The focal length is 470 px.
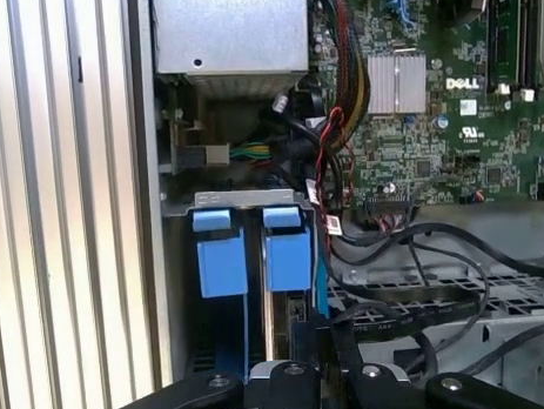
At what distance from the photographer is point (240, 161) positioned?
0.288 m

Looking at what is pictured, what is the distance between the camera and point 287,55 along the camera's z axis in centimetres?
19.2

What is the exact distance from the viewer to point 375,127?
34.7 centimetres

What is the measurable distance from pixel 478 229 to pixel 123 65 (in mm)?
307

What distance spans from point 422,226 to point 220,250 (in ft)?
0.673

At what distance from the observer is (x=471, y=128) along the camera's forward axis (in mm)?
355

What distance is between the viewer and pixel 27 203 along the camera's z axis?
13.32 inches

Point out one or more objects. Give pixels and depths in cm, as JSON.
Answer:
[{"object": "perforated cage", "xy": [517, 308], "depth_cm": 30.8}]

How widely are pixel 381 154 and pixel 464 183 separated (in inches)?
2.69

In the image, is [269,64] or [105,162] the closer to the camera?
[269,64]

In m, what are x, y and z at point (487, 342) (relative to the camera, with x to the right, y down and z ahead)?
(0.137, 0.088, 0.293)

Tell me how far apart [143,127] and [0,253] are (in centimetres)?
22.1

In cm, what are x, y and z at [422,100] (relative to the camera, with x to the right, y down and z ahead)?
(11.1, -7.7, 34.0)

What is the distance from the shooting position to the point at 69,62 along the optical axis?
331 mm

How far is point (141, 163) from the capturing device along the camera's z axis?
0.623 ft

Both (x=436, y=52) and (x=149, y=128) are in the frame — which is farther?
(x=436, y=52)

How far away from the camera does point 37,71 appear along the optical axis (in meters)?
0.329

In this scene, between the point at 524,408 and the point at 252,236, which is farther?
the point at 252,236
